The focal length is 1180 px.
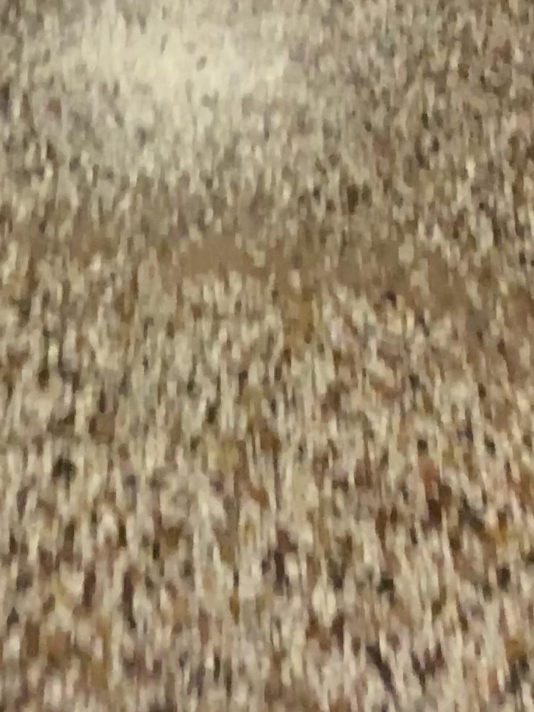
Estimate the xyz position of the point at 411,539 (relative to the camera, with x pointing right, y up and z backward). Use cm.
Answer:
(16, -21, -138)

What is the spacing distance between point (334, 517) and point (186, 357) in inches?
10.4

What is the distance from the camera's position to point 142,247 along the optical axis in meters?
1.55

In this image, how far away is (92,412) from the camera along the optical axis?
1380mm

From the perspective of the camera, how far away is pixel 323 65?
1845 mm

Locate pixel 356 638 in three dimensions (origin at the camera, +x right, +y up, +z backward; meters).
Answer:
(0.09, -0.30, -1.29)

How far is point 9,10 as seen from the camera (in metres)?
1.76

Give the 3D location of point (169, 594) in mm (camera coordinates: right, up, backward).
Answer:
(-105, -252, -1274)

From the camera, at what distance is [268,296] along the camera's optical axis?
154 centimetres

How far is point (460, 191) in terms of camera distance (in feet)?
5.72

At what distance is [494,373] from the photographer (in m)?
1.55

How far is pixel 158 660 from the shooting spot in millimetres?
1229

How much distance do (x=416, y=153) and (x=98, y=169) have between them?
0.49m

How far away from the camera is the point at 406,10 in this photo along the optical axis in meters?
1.97
